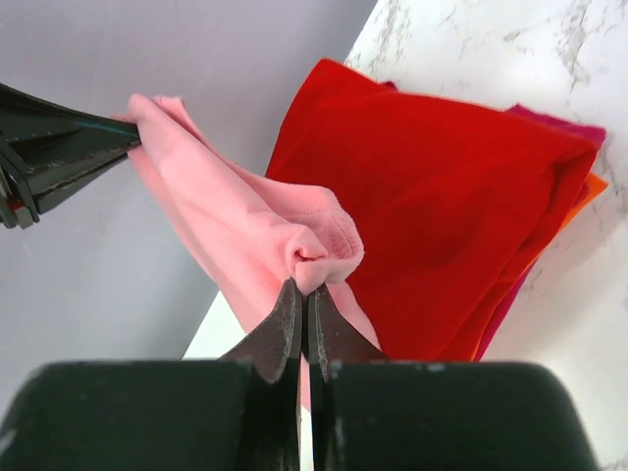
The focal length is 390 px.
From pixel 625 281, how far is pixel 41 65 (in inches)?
18.63

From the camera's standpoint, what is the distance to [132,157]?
260 mm

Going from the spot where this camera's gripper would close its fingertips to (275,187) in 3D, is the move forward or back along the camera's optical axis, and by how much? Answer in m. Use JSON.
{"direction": "forward", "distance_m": 0.029}

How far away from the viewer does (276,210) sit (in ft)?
0.572

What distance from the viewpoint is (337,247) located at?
0.506ft

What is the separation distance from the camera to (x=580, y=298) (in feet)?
0.781

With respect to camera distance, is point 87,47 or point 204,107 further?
point 204,107

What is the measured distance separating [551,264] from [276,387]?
26.6cm

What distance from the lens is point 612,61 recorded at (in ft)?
0.841

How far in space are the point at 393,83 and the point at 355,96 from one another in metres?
0.088

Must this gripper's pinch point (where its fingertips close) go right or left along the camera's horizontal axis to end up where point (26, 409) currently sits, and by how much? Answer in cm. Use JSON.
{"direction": "left", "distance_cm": 2.2}

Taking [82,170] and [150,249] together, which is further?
[150,249]

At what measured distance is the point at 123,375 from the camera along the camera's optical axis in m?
0.034

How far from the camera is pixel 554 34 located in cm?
28.7

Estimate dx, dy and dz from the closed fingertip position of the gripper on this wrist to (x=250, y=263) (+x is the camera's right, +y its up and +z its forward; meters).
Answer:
(-0.024, 0.009, 0.013)

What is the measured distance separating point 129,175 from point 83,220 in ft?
0.231

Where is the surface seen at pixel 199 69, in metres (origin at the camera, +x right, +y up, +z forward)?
(-0.121, 0.180, 0.410)

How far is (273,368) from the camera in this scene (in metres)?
0.071

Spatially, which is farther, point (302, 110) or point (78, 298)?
point (78, 298)

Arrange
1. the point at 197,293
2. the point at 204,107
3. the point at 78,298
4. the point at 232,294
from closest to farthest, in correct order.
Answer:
the point at 232,294
the point at 204,107
the point at 78,298
the point at 197,293

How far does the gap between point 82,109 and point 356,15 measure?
33.4 cm

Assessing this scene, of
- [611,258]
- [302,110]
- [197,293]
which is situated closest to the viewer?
[611,258]

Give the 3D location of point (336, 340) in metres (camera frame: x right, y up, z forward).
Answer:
(0.005, -0.024, 0.088)

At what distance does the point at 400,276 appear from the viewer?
0.256 meters

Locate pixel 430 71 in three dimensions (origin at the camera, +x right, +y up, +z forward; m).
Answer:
(0.111, 0.155, 0.357)

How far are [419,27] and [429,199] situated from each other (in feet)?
0.734

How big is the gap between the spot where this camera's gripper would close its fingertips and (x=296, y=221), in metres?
0.033
